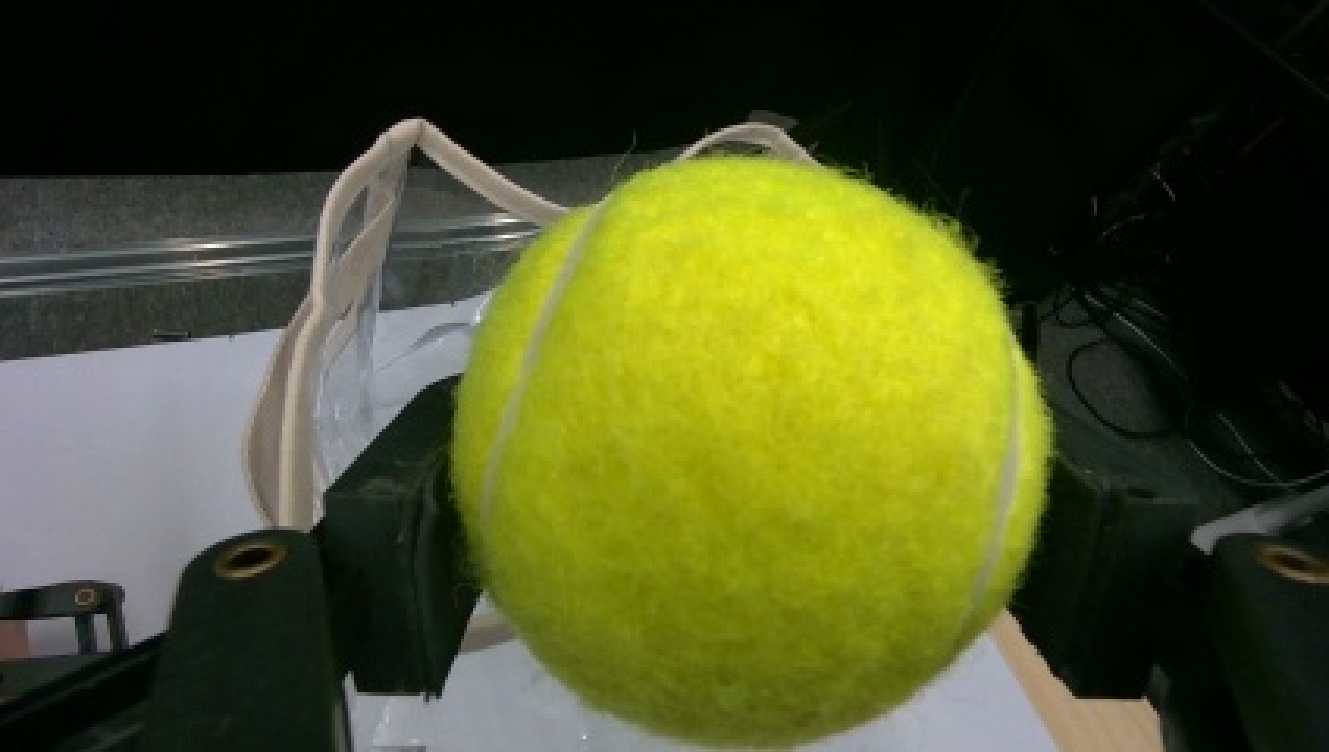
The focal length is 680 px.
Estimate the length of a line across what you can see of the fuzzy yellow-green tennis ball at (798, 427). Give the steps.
Physical span ~ 5.9 cm
Edges: (478, 562), (1013, 338)
Apparent span = sqrt((1013 - 478)**2 + (562 - 338)**2) = 580 px
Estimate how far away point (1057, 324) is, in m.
1.59
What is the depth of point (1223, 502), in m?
1.38
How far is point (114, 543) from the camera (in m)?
0.32
